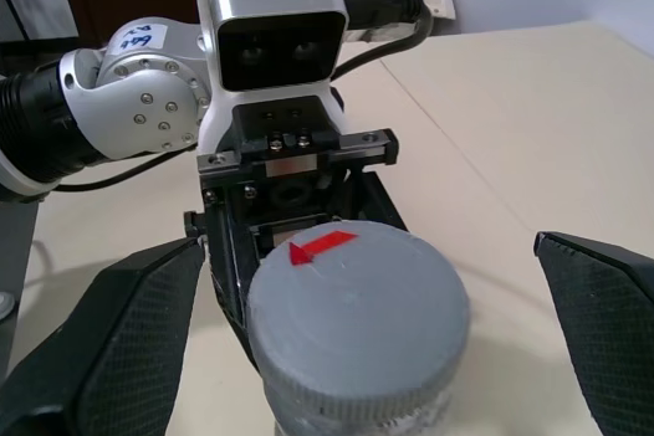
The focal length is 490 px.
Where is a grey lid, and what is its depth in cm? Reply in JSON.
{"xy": [359, 328], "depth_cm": 9.5}
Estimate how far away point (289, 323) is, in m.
0.10
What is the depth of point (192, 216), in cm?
19.2
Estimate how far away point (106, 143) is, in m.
0.26
